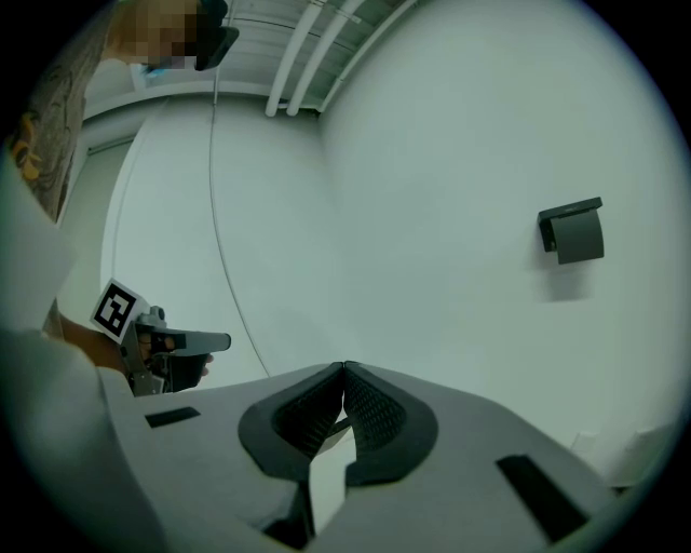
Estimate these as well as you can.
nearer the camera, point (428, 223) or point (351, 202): Point (428, 223)
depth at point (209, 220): 77.2 cm
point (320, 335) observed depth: 100.0 cm
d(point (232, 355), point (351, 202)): 117.1 cm
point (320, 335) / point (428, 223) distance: 87.1 cm
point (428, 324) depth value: 65.9 cm
